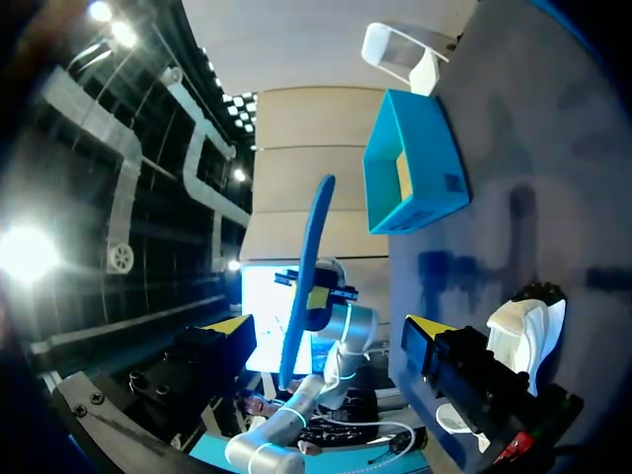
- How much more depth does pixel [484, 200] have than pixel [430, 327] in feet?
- about 0.7 feet
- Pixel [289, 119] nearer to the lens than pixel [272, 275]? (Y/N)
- N
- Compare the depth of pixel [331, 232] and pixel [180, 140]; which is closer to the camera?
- pixel [331, 232]
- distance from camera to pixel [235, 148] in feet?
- about 16.7 feet
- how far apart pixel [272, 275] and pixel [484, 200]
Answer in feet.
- about 5.8 feet
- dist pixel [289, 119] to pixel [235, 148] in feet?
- about 12.6 feet
